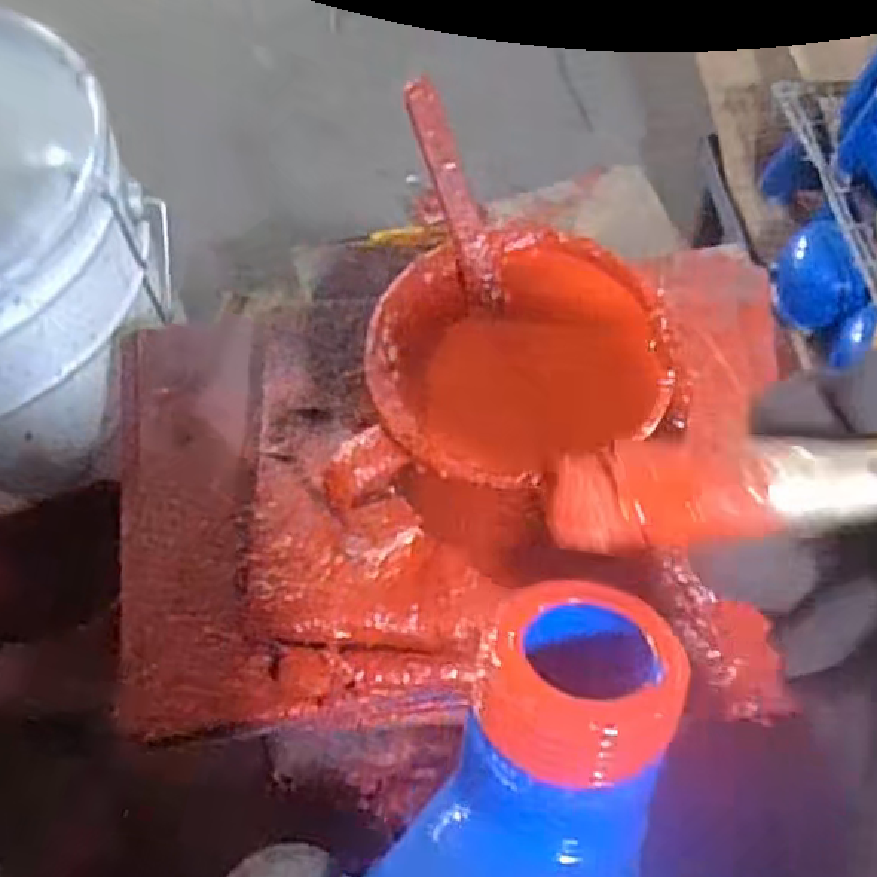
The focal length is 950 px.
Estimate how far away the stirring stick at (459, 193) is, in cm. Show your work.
Edge pixels: (416, 77), (491, 309)
Physical span ~ 11.2 cm
Span in the image = sqrt((491 - 416)**2 + (309 - 77)**2) = 244 px
Distance = focal length * physical span / span in the image = 950 * 11.2 / 244 = 43.6 cm
